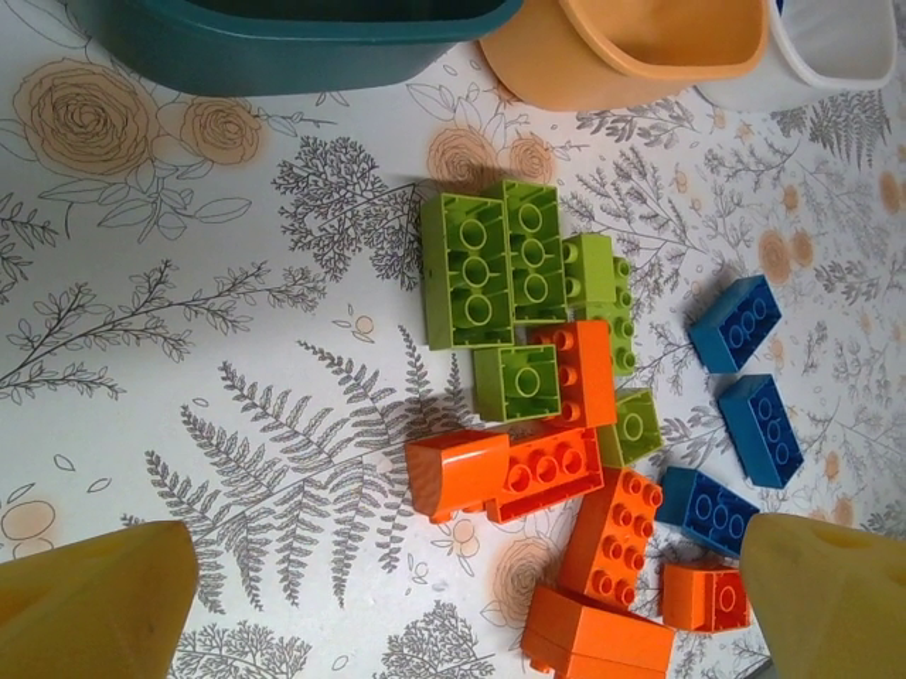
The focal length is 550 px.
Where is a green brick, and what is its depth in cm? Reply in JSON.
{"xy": [517, 385], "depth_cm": 23.6}
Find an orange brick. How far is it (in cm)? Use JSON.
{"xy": [615, 524], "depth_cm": 26.2}
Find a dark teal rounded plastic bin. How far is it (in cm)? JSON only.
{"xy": [218, 48], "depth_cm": 15.5}
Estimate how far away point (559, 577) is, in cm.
26.4
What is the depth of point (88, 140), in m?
0.181
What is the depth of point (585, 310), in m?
0.278
